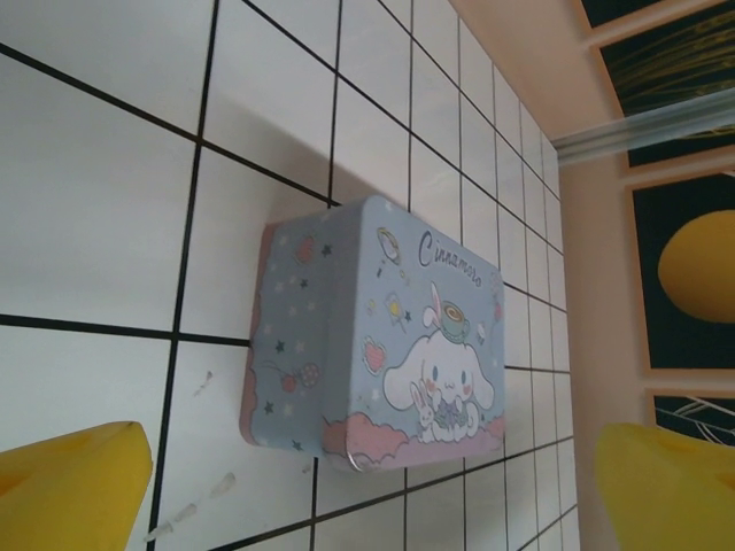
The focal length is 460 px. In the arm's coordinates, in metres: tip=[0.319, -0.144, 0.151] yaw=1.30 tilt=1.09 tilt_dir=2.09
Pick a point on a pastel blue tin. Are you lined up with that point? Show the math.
Pastel blue tin: at (379, 333)
Going straight down, the gripper lands at: (79, 413)
Gap right in the image ≈ 0.094 m
Gap up in the image ≈ 0.034 m
Image right, in the arm's axes = (cos(yaw), sin(yaw)) = (cos(1.30), sin(1.30)) = (0.267, 0.964)
Image up, in the arm's axes = (-sin(yaw), cos(yaw)) = (-0.964, 0.267)
Move = gap right × image right + gap up × image up = 0.094 × (0.267, 0.964) + 0.034 × (-0.964, 0.267) = (-0.008, 0.100) m
New position = tip + move = (0.319, -0.144) + (-0.008, 0.100) = (0.311, -0.044) m
Distance to move = √((-0.008)² + 0.100²) = 0.100 m
Lined up (within 0.02 m)? 0.100 ≥ 0.02, so no
